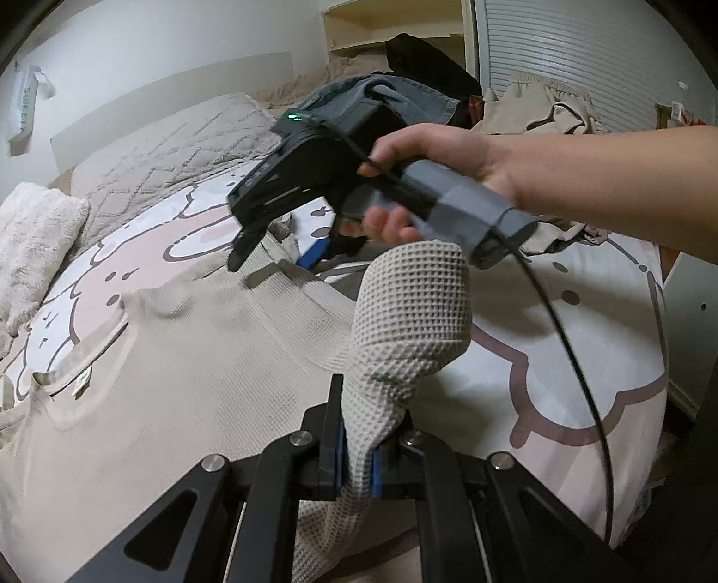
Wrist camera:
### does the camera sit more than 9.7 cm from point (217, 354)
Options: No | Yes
Yes

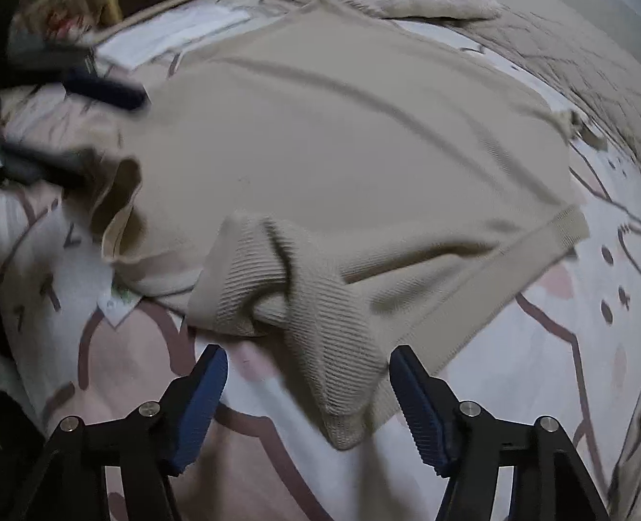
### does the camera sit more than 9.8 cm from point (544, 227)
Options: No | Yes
Yes

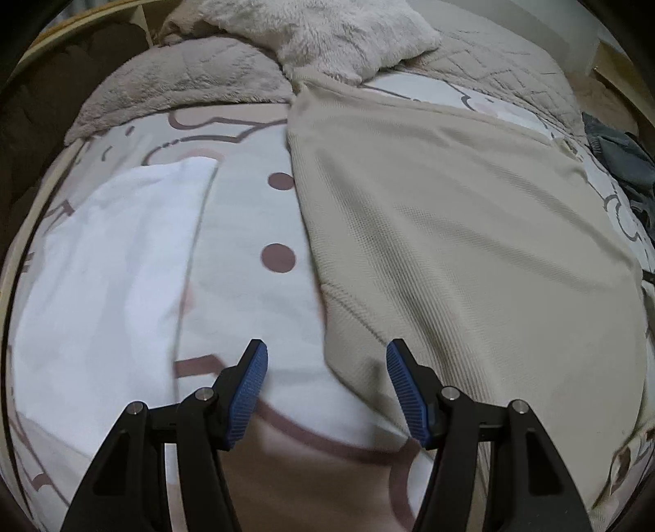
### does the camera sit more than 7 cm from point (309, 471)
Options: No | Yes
Yes

